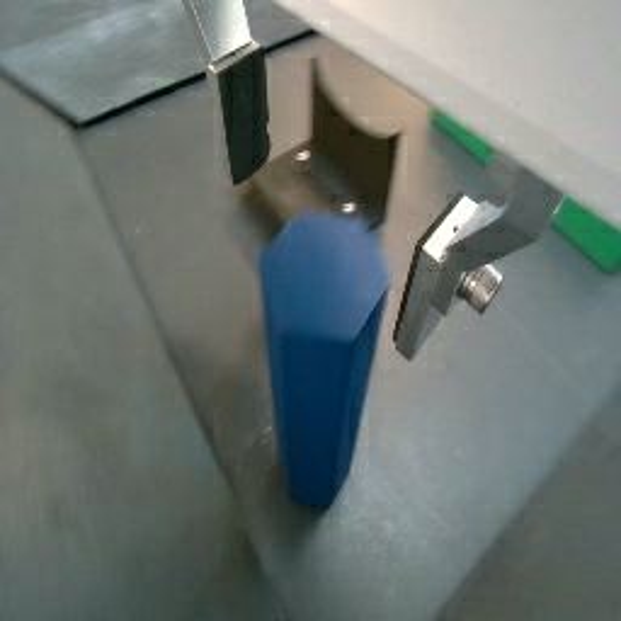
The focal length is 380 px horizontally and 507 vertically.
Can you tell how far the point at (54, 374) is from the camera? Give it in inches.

8.5 inches

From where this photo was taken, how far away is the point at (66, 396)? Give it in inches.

8.3 inches

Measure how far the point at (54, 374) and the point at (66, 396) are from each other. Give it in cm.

1.4 centimeters

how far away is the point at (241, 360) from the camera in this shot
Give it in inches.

11.8 inches

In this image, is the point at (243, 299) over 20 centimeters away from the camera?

Yes

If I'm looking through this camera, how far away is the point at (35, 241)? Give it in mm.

275 millimeters

